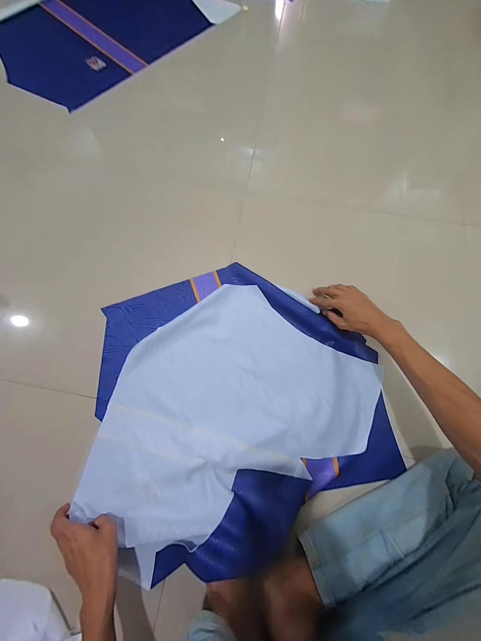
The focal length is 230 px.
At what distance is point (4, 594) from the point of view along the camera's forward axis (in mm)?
399

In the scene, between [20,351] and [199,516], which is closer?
[199,516]

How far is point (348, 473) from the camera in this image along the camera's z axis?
1.519 ft

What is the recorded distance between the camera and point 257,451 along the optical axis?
45.9 cm

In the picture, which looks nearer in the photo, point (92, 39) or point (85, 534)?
point (85, 534)

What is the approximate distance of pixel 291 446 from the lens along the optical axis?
0.471 meters

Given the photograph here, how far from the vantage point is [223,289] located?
56.3cm

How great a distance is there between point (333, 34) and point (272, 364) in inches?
73.39

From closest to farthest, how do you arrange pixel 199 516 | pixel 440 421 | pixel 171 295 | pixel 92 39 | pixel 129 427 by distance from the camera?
pixel 440 421
pixel 199 516
pixel 129 427
pixel 171 295
pixel 92 39

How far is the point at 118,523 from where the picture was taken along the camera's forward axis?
1.359 ft

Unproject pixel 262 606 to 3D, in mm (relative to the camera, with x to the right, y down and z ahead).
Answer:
(34, 440, 358)

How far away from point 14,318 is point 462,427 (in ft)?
3.245

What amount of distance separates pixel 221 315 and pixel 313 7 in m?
1.911

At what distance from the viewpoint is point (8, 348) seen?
0.625 meters

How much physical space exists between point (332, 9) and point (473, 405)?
6.444 ft

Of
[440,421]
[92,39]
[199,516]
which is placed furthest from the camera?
[92,39]

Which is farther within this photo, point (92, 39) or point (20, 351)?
point (92, 39)

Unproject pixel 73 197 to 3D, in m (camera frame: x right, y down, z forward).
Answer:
(-0.635, -0.467, 0.888)

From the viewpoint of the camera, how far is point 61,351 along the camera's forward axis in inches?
31.22

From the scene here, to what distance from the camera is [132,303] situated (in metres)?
0.569

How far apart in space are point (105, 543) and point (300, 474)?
350 millimetres

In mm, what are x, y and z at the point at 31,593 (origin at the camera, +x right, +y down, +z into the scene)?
(-360, 471, 401)

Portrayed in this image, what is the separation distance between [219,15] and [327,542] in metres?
1.554
